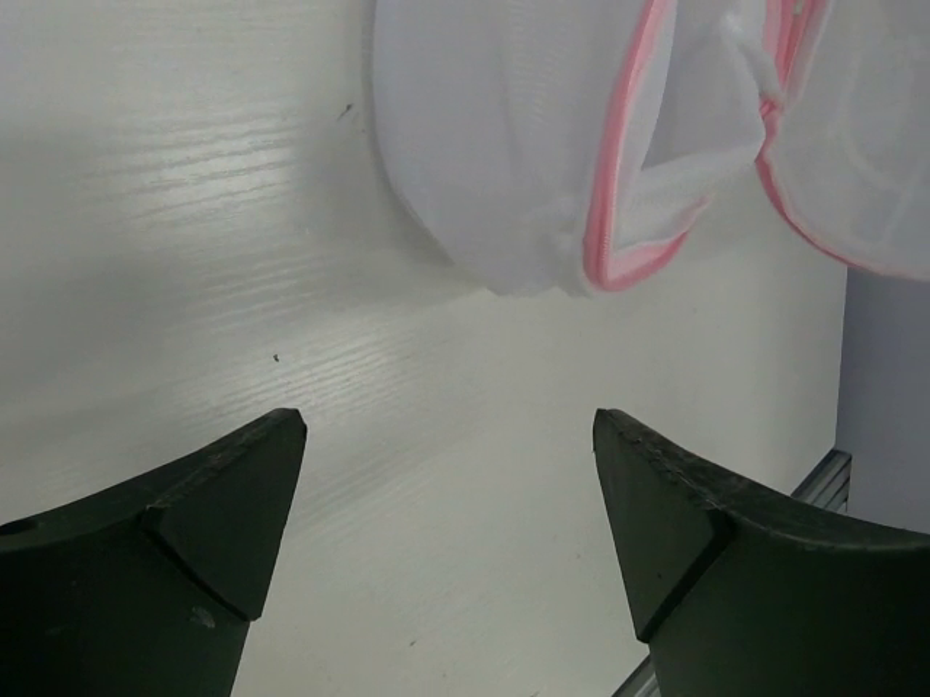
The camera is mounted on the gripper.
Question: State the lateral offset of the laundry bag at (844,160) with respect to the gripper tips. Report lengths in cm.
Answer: right: 17.8 cm

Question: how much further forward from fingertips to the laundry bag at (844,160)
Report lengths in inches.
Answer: 5.9 in

